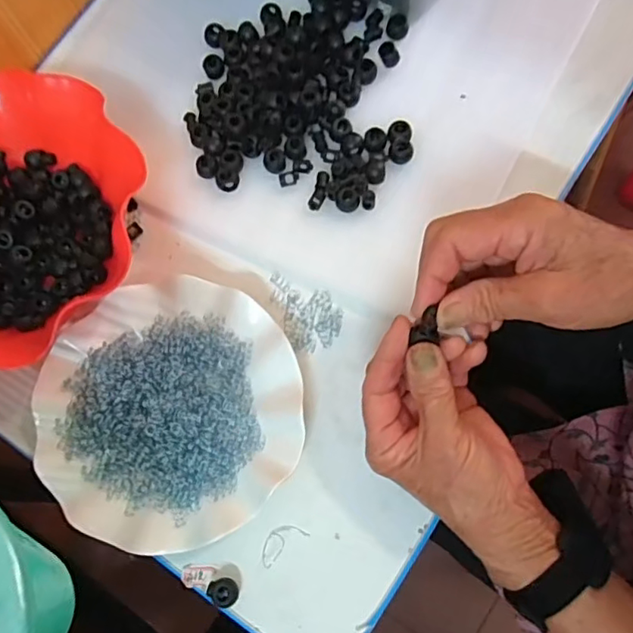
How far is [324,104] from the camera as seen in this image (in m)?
0.44

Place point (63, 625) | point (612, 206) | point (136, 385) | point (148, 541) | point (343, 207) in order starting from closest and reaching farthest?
point (63, 625)
point (148, 541)
point (136, 385)
point (343, 207)
point (612, 206)

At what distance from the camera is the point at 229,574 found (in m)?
0.35

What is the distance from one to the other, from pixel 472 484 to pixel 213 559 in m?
0.18

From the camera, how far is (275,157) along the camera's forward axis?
434mm

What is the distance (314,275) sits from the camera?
413 millimetres

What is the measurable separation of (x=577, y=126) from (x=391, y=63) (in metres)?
0.15

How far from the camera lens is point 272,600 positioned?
0.34m

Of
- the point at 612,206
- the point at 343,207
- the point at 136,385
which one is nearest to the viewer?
the point at 136,385

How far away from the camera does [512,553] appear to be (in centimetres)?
30.9

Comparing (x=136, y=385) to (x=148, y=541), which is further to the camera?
(x=136, y=385)

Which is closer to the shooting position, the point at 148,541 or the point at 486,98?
the point at 148,541

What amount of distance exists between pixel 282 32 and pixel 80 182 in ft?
0.64

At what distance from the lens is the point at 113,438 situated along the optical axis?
1.219 ft

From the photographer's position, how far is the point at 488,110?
442mm

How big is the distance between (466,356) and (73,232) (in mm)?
312

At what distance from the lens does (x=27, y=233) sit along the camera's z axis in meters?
0.43

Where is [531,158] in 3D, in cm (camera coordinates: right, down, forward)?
(15.9, -11.5, 42.9)

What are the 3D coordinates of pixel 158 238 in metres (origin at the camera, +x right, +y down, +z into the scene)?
(-0.124, -0.059, 0.441)

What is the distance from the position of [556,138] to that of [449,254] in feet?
0.65

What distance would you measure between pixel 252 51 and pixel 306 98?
0.07m

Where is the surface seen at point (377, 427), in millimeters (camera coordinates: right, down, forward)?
(36, 66, 322)
